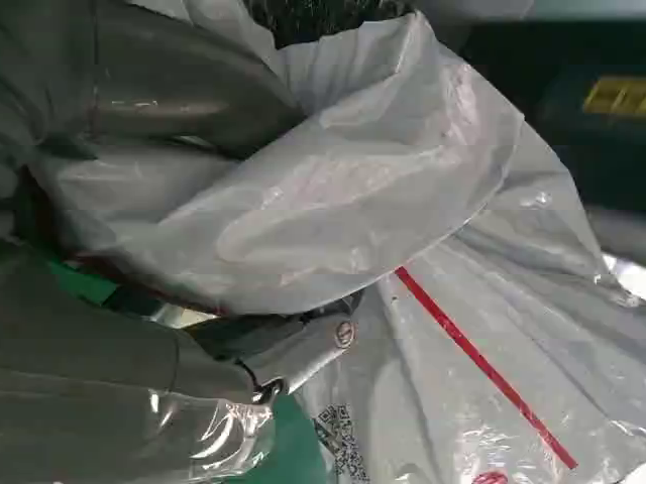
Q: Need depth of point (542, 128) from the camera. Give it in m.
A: About 0.244 metres from the camera.
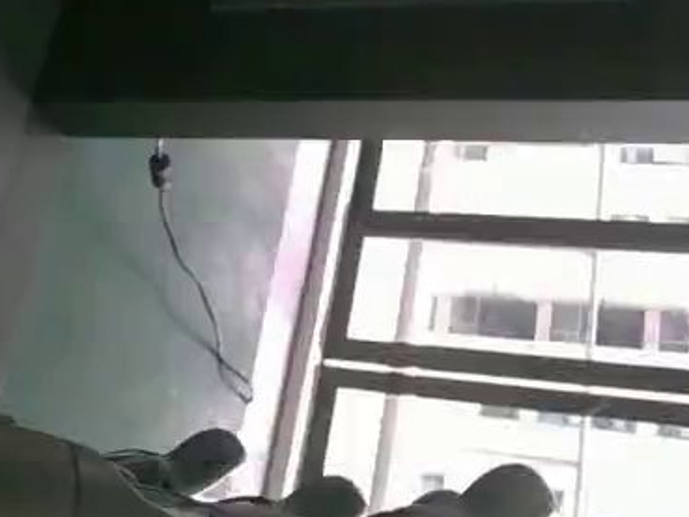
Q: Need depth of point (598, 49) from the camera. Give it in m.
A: About 0.297 metres from the camera.
